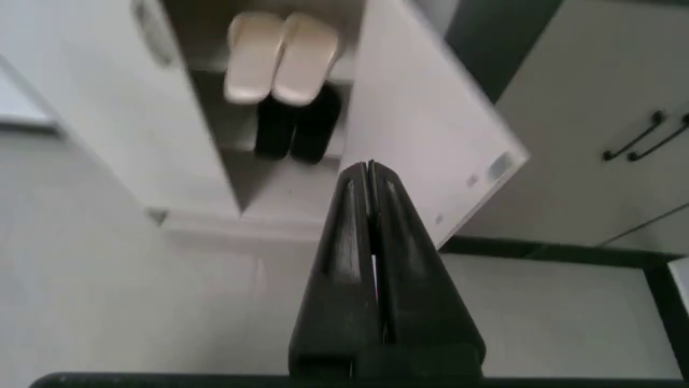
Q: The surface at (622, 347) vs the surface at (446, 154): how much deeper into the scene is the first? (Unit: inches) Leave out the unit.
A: 28
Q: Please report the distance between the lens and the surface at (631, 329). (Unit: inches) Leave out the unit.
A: 43
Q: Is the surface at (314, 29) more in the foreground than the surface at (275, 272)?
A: yep
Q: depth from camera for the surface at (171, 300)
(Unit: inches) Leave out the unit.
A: 40
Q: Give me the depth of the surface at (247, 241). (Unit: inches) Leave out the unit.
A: 44
